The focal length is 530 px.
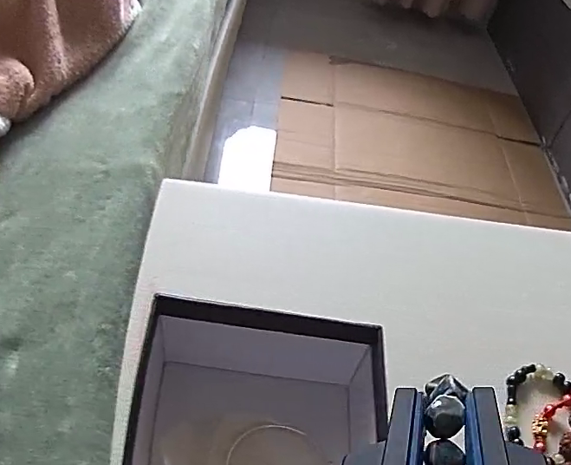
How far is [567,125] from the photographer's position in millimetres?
1147

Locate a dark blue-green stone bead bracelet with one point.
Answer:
[447, 456]

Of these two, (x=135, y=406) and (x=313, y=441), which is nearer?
(x=135, y=406)

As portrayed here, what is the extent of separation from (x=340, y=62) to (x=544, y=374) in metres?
1.20

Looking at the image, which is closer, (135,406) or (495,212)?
(135,406)

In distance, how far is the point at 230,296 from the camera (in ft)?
0.99

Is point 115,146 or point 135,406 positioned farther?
point 115,146

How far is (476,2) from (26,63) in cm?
154.9

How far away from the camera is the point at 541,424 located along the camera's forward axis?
0.26 m

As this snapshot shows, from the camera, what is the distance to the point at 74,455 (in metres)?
0.23

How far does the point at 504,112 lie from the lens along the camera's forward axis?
52.36 inches

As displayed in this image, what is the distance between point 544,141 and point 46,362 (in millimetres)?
1299

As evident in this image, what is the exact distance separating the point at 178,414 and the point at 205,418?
14 mm

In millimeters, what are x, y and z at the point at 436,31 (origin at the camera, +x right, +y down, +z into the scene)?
(454, -655, 1591)

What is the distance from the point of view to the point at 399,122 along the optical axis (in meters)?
1.21

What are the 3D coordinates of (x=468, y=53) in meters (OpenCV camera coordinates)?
(0.542, -0.568, 1.529)

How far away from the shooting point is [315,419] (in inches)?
10.03

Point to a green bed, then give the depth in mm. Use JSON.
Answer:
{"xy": [2, 312], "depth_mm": 270}

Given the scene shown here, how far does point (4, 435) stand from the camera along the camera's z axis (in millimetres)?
226

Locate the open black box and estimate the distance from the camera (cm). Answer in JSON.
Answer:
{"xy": [253, 332], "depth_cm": 23.7}
